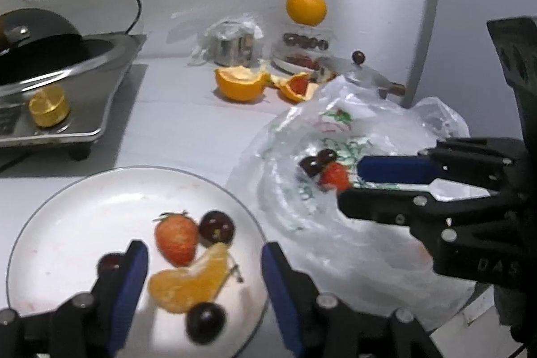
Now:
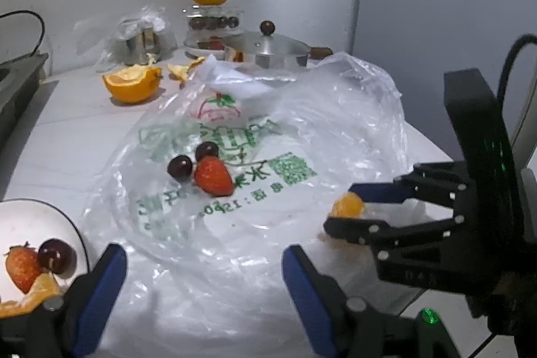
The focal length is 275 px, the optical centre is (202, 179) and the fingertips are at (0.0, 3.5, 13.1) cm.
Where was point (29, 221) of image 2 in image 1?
[170, 191]
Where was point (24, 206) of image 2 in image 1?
[166, 175]
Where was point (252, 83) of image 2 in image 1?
[364, 107]
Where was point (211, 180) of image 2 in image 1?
[338, 182]
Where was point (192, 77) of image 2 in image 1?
[322, 90]
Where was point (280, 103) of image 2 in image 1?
[378, 128]
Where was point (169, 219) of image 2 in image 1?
[306, 210]
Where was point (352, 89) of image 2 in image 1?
[436, 128]
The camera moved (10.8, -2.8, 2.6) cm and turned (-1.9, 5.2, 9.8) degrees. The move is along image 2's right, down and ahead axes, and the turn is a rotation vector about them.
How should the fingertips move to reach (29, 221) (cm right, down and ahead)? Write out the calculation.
Same point in image 1: (170, 191)
Lens distortion: too large to triangulate
Depth by eye ≈ 21.0 cm
Right of the camera ≈ -15.5 cm
Down from the camera ≈ 3.7 cm
From the fingertips = (right, down, depth) − fingertips = (-15.5, 3.7, 21.0) − (0.0, 3.5, 13.1) = (-15.5, 0.2, 7.9) cm
Between the fingers? no
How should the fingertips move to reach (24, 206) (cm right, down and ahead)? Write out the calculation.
Same point in image 1: (166, 175)
Lens distortion: too large to triangulate
Depth by eye ≈ 20.8 cm
Right of the camera ≈ -15.9 cm
Down from the camera ≈ 2.4 cm
From the fingertips = (right, down, depth) − fingertips = (-15.9, 2.4, 20.8) − (0.0, 3.5, 13.1) = (-15.9, -1.1, 7.7) cm
Between the fingers? no
